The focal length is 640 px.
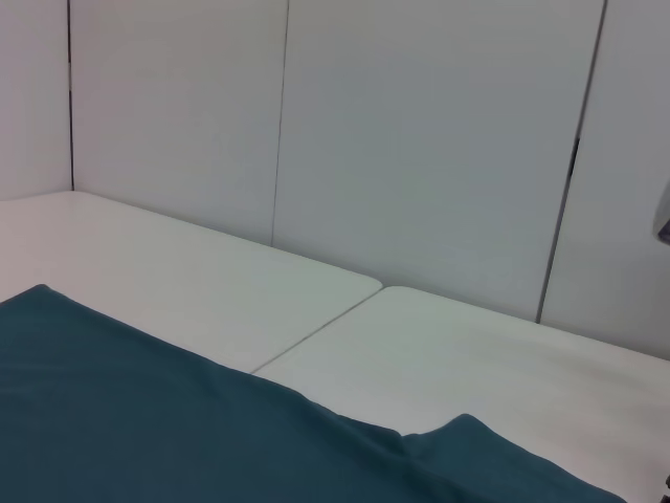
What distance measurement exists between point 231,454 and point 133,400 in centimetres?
10.4

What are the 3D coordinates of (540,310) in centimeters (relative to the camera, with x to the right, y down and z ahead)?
(25.6, 6.6, 77.4)

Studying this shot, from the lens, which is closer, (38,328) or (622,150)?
(38,328)

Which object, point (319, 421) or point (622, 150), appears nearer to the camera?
point (319, 421)

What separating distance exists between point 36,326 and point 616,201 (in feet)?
2.015

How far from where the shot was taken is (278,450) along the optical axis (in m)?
0.465

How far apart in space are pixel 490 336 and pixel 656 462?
0.755ft

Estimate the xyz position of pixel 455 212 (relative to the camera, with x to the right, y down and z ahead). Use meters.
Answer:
(0.159, -0.055, 0.799)

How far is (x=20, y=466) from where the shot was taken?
42.4 centimetres

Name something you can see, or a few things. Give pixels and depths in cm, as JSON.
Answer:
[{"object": "pale wall", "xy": [419, 137], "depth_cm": 80.0}]

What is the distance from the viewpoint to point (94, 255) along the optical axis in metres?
0.821

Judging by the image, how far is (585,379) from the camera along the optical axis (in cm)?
64.4

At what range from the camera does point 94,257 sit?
31.98 inches

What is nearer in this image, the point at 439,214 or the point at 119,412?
the point at 119,412

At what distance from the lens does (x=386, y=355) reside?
2.111 ft

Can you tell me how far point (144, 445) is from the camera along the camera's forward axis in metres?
0.457

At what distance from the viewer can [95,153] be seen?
1063mm

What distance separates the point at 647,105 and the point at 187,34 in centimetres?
61.4
